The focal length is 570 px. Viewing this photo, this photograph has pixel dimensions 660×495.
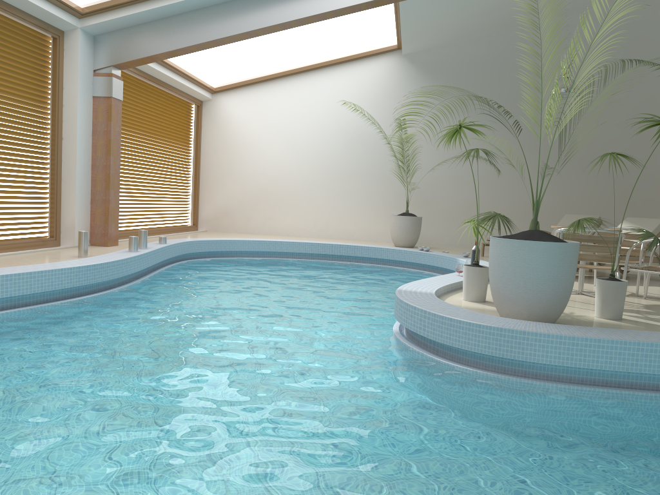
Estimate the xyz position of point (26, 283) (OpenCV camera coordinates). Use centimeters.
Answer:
(-271, 33, 511)

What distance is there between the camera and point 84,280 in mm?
5758

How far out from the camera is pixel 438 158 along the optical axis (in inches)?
495

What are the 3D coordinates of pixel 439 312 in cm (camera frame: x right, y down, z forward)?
(81, 48, 422)

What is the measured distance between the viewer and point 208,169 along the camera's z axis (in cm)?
1333

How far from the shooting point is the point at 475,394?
11.3 ft

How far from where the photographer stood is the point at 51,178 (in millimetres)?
8001

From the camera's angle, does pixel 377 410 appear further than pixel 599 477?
Yes

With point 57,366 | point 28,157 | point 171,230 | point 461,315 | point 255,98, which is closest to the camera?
point 57,366

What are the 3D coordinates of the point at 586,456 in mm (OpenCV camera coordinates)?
(1184, 964, 2642)

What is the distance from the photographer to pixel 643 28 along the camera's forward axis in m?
11.8

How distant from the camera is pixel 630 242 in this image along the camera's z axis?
663cm

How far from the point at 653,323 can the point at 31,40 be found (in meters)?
8.05

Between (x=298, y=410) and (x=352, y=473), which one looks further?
(x=298, y=410)

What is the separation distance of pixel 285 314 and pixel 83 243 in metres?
3.09

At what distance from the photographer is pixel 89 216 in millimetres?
8478

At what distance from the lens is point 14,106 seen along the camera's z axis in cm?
745

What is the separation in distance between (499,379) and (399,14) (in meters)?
8.22

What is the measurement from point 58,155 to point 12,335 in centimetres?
451

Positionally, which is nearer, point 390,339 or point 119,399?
point 119,399

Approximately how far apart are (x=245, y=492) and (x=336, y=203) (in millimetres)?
10997

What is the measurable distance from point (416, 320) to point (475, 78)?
931cm

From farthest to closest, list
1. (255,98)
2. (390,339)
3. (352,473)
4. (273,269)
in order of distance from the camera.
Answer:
(255,98) > (273,269) > (390,339) > (352,473)
